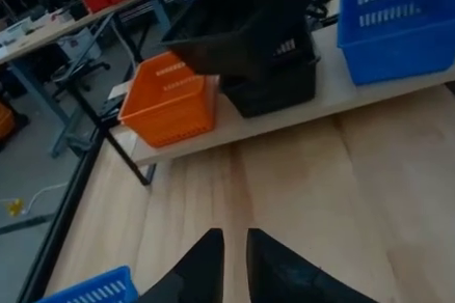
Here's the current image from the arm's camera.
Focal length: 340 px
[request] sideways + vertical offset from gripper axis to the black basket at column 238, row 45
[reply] The gripper should go 0.014 meters right and 0.072 meters up.
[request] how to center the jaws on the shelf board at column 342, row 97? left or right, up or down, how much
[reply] 0.139 meters right and 0.023 meters up, roughly.
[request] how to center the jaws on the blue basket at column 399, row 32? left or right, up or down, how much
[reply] 0.171 meters right and 0.086 meters up, roughly.
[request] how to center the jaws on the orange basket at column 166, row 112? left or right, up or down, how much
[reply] 0.062 meters left and 0.003 meters up, roughly.
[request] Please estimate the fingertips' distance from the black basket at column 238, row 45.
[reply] I estimate 0.225 meters.
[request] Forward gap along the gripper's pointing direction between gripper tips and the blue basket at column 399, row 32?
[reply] Still 0.255 meters.
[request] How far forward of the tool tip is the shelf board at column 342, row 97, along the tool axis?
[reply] Looks like 0.294 meters.
